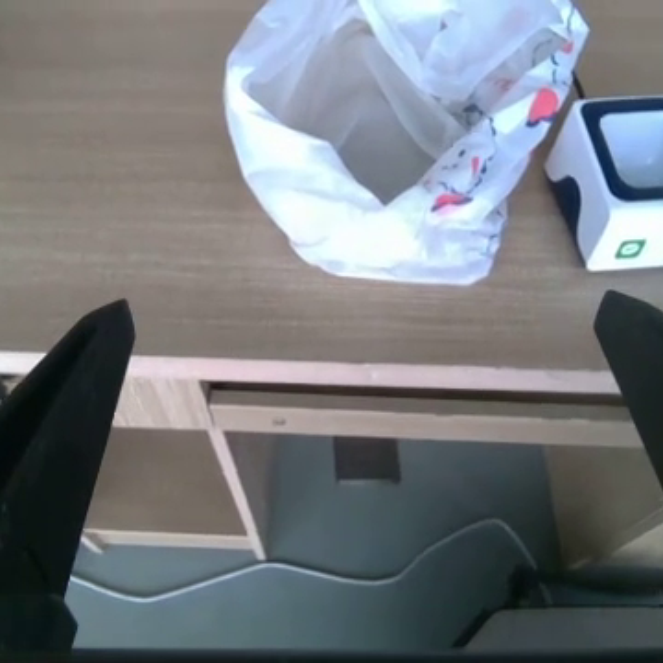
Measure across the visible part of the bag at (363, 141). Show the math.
Actual size ≈ 21.7 cm
Opposite edges: (232, 141), (540, 141)
Size in the image = 540 − 232 = 308 px
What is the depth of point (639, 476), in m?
0.78
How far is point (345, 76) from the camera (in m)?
0.52
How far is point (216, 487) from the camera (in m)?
0.95
